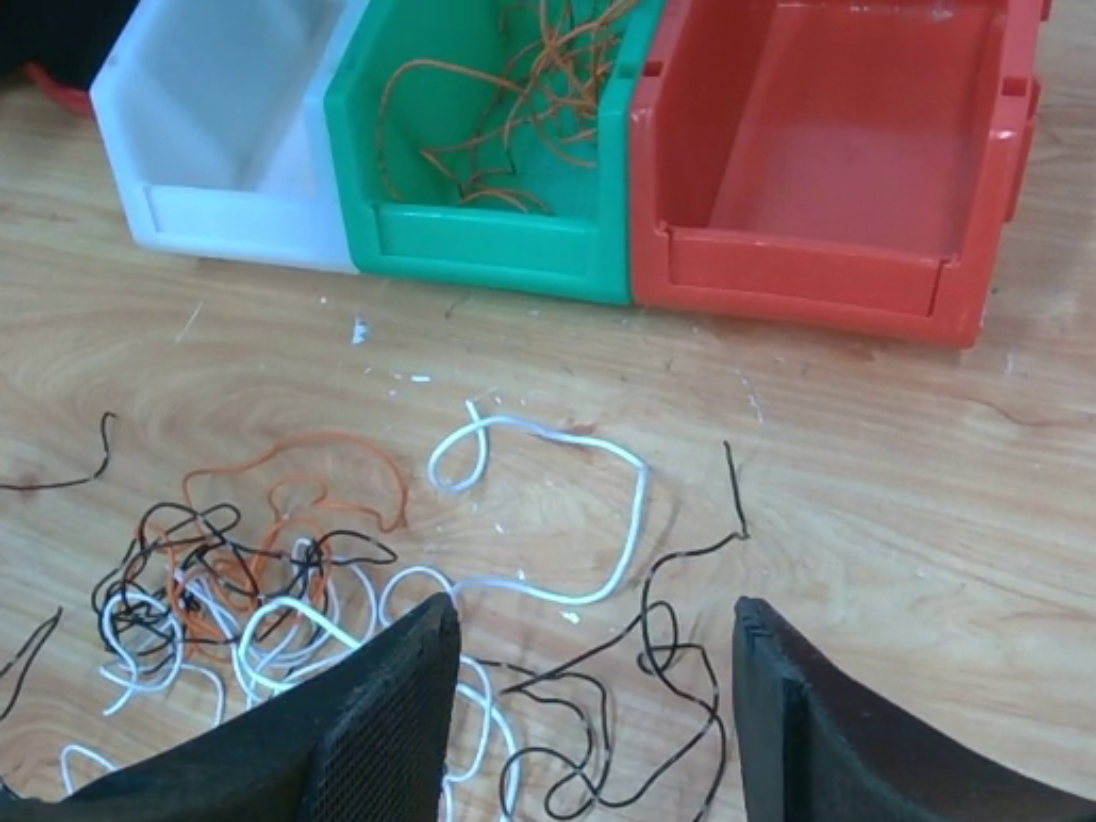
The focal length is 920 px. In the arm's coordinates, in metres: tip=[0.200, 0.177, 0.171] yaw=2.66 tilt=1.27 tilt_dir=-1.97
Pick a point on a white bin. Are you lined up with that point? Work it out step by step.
White bin: pixel (220, 69)
Where the gripper would land if lowered straight down: (743, 752)
Gap right in the image ≈ -0.223 m
Gap up in the image ≈ 0.309 m
Image right, in the arm's axes = (cos(yaw), sin(yaw)) = (cos(2.66), sin(2.66)) = (-0.886, 0.463)
Image up, in the arm's axes = (-sin(yaw), cos(yaw)) = (-0.463, -0.886)
Move = gap right × image right + gap up × image up = -0.223 × (-0.886, 0.463) + 0.309 × (-0.463, -0.886) = (0.055, -0.377) m
Goal = tip + move = (0.200, 0.177) + (0.055, -0.377) = (0.255, -0.200) m
Distance to move = √(0.055² + (-0.377)²) = 0.381 m
Lined up (within 0.02 m)? 0.381 ≥ 0.02, so no
